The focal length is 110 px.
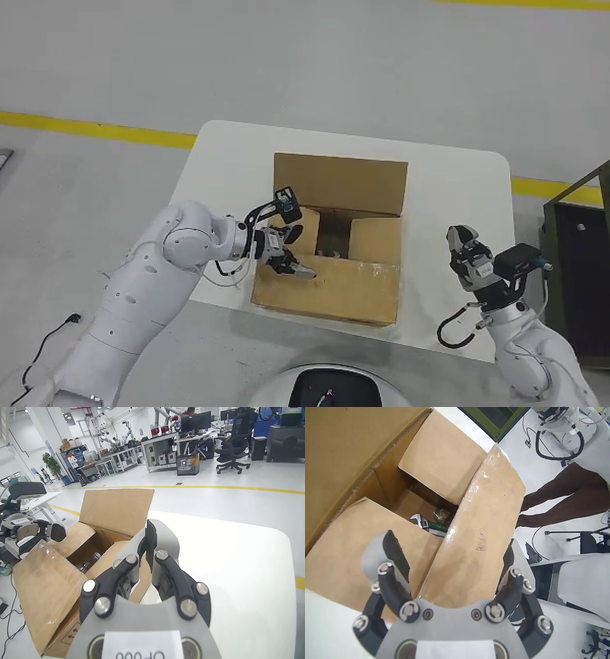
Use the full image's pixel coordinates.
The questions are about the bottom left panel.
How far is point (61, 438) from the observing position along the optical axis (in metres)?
3.912

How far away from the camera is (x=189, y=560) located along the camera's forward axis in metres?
0.352

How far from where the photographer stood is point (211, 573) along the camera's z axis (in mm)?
304

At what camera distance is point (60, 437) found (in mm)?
3894

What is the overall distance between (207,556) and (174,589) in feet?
1.090

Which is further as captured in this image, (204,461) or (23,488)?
(204,461)

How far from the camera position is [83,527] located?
1.282 feet

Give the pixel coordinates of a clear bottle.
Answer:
(88, 562)

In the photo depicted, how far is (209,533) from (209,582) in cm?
18.6

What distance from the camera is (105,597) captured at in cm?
5.8

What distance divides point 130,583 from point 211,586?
287mm

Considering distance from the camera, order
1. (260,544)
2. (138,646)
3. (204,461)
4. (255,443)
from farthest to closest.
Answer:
1. (204,461)
2. (255,443)
3. (260,544)
4. (138,646)

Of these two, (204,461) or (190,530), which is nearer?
(190,530)

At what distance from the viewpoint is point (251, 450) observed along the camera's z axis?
2053 millimetres

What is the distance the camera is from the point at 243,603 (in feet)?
0.766

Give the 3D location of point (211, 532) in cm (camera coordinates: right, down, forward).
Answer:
(23.4, 1.8, 41.2)

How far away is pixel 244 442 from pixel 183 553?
2549mm

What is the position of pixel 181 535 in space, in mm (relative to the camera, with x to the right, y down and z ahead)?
(128, 32, 442)
